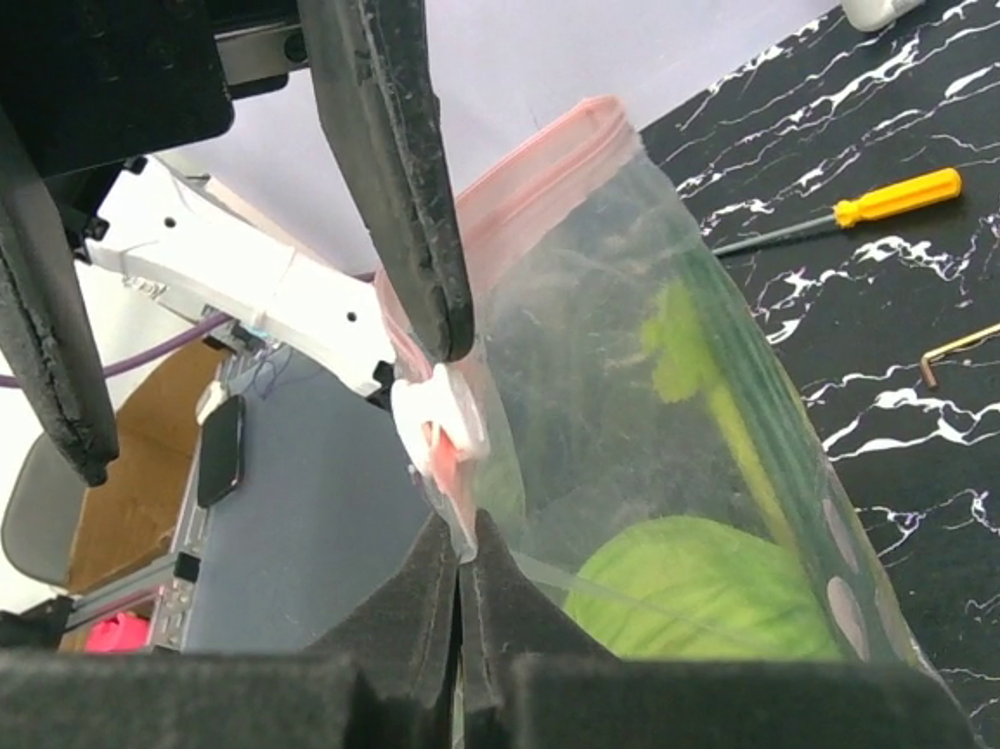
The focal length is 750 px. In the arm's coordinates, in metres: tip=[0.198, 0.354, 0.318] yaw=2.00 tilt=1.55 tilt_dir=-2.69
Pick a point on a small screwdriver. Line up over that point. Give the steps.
Small screwdriver: pixel (935, 186)
Going straight down, the gripper lands at: (459, 519)
Error right in the picture ≈ 0.135 m
Error up in the picture ≈ 0.299 m
Picture right, in the arm's axes = (cos(yaw), sin(yaw)) = (cos(2.00), sin(2.00)) = (-0.416, 0.909)
Picture up, in the arm's axes = (-sin(yaw), cos(yaw)) = (-0.909, -0.416)
Move = error right × picture right + error up × picture up = 0.135 × (-0.416, 0.909) + 0.299 × (-0.909, -0.416) = (-0.328, -0.002) m
New position = tip + move = (0.198, 0.354) + (-0.328, -0.002) = (-0.130, 0.352) m
Distance to move = √((-0.328)² + (-0.002)²) = 0.328 m
Already lined up (within 0.02 m)? 0.328 ≥ 0.02, so no
